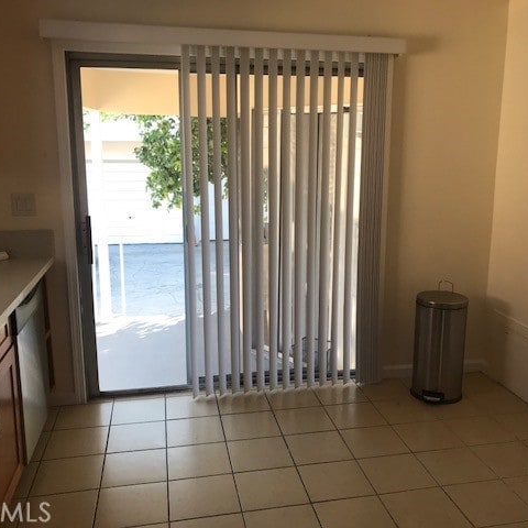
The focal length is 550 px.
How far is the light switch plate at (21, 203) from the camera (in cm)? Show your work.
Opposite edges: (10, 204), (36, 204)
Real size: about 13.9 cm
Size in pixels = 36 - 10 = 26 px
Depth = focal length * real size / size in pixels = 550 * 13.9 / 26 = 294.0 cm
